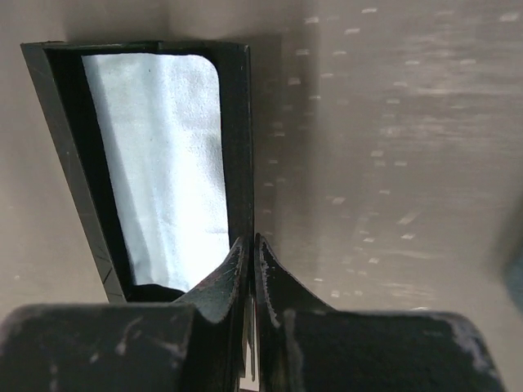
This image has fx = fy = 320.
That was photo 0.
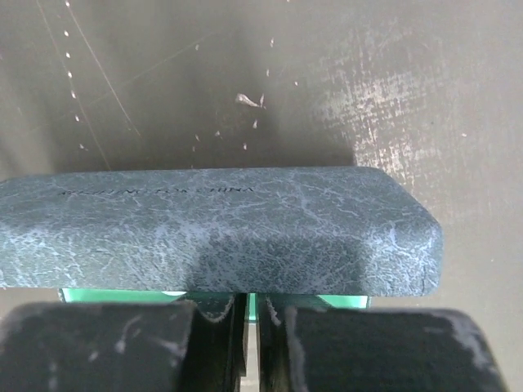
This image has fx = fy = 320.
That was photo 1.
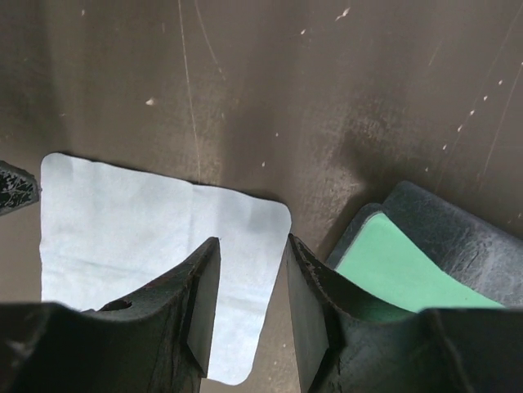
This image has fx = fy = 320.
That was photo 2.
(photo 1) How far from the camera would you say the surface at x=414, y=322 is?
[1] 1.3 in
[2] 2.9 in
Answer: [1]
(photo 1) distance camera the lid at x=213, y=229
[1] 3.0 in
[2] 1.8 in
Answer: [1]
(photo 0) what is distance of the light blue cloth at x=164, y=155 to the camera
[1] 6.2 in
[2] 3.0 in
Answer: [1]
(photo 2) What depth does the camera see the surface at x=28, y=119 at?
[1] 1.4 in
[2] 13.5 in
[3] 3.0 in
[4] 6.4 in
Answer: [4]
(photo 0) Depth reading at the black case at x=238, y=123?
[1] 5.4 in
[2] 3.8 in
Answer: [1]
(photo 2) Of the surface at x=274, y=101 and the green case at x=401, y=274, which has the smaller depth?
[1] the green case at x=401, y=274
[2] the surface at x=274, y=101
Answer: [2]
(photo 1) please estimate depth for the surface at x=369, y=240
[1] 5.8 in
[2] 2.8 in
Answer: [2]
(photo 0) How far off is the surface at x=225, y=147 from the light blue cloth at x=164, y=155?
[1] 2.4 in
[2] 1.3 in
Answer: [2]
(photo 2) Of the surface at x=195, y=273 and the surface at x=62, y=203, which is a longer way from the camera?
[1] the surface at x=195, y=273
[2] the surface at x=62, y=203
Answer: [2]
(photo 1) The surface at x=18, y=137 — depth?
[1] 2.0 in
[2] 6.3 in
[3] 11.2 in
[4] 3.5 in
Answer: [2]
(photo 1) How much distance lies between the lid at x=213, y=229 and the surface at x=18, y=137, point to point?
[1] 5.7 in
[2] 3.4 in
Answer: [1]
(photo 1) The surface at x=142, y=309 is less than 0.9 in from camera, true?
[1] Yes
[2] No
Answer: [2]
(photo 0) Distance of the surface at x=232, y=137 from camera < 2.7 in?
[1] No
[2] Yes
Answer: [1]
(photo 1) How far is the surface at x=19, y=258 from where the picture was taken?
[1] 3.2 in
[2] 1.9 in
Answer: [1]
